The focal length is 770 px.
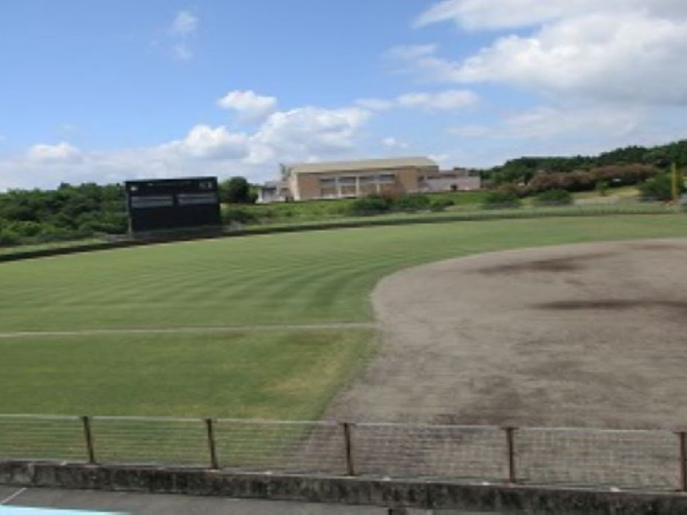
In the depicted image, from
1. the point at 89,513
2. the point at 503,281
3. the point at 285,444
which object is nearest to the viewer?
the point at 89,513

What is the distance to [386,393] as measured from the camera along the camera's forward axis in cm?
1520

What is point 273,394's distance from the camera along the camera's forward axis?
50.5 ft

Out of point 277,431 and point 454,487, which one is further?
point 277,431

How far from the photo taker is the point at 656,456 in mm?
10837

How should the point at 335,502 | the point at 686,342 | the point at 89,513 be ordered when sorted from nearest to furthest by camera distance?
the point at 89,513 < the point at 335,502 < the point at 686,342

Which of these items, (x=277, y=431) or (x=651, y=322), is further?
(x=651, y=322)

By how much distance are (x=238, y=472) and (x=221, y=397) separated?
16.5 ft

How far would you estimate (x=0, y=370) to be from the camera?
1921 cm

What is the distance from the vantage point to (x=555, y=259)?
37258 mm

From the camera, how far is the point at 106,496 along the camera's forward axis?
10663mm

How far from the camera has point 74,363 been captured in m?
19.5

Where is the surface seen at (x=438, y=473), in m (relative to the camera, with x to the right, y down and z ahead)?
(1.30, 2.99, 10.70)

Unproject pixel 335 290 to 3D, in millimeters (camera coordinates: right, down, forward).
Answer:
(-327, 1312, 30487)

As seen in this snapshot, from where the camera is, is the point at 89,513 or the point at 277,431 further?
the point at 277,431

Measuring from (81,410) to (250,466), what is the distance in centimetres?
538

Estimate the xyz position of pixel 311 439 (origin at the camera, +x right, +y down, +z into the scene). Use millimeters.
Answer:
(-516, 2896, 12163)

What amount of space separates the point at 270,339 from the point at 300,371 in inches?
159

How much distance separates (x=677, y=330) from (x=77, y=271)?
36535 mm

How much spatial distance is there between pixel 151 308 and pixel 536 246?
2441 centimetres

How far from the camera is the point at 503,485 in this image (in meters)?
9.74

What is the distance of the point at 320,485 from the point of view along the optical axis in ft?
33.4

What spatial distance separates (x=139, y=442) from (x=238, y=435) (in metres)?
1.59
